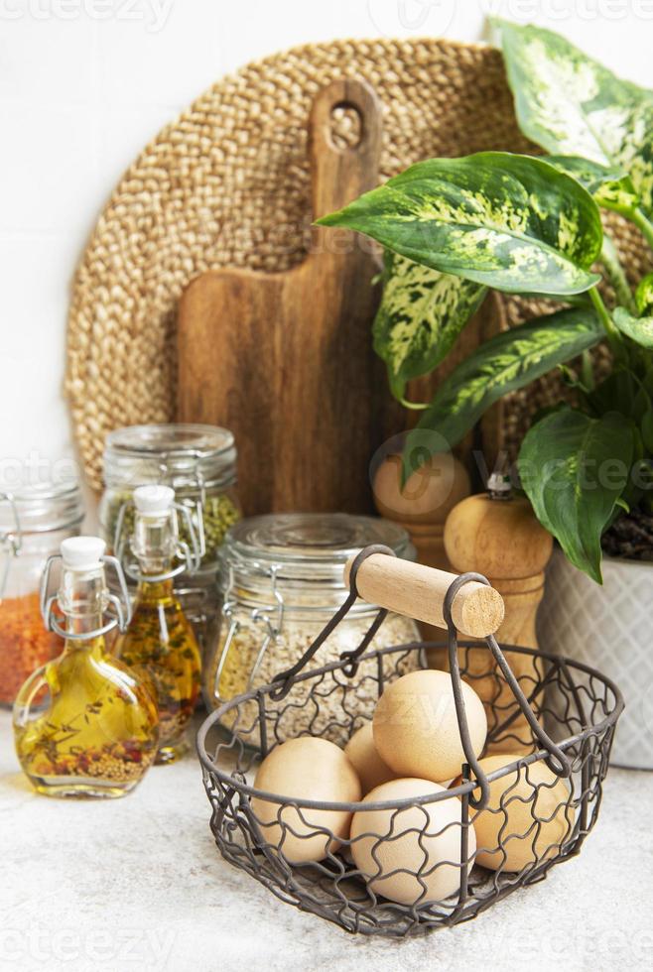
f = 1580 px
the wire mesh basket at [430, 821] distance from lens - 65.6 centimeters
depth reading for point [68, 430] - 92.6 centimeters
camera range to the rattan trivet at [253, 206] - 91.4 centimeters
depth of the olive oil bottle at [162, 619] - 81.9 centimeters
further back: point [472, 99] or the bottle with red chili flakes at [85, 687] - point [472, 99]
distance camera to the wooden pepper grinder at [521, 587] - 81.1 centimeters
